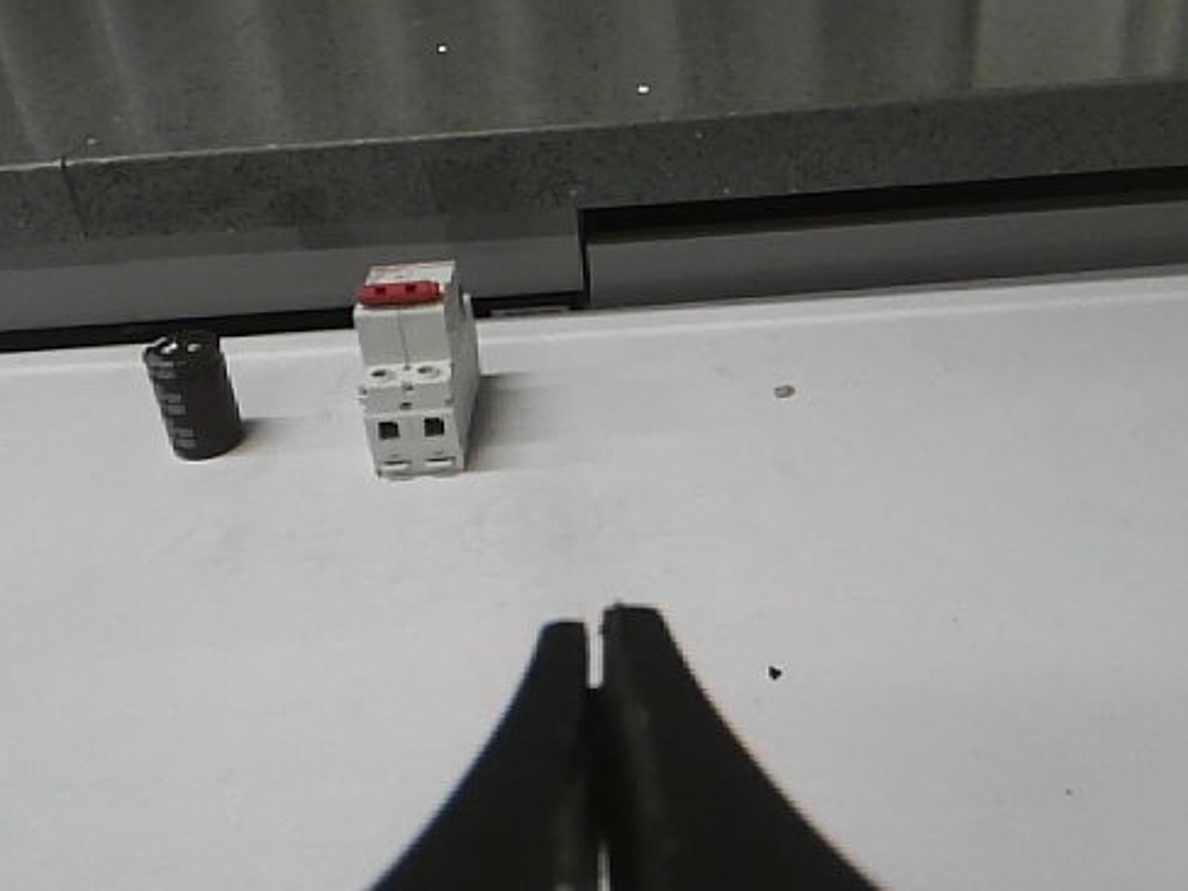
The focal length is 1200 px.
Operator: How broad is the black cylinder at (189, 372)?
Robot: 29 mm
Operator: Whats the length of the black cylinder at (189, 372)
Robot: 51 mm
